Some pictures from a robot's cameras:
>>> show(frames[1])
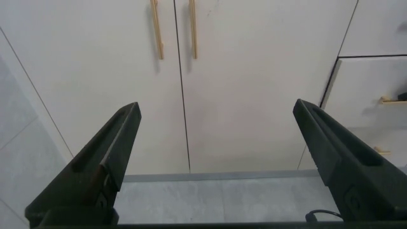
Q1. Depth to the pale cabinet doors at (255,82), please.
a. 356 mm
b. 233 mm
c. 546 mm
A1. c

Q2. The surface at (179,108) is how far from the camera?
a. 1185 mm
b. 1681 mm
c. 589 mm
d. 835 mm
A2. c

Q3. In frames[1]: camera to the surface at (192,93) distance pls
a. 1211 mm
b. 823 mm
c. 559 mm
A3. c

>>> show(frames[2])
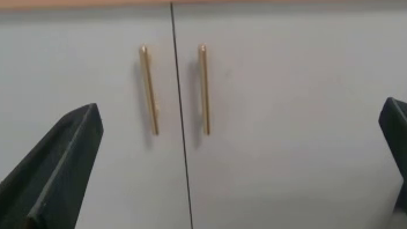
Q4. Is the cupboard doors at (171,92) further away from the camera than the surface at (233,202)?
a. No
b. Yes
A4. a

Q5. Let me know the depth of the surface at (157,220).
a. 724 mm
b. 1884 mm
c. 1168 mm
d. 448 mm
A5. a

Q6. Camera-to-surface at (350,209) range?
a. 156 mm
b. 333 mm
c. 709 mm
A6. c

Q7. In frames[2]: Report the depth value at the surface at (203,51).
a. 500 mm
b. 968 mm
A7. a

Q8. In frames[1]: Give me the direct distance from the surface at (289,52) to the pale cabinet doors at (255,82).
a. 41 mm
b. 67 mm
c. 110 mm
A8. c

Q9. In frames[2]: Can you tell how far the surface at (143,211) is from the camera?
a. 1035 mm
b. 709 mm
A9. b

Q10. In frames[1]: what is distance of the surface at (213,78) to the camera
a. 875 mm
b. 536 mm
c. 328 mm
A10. b

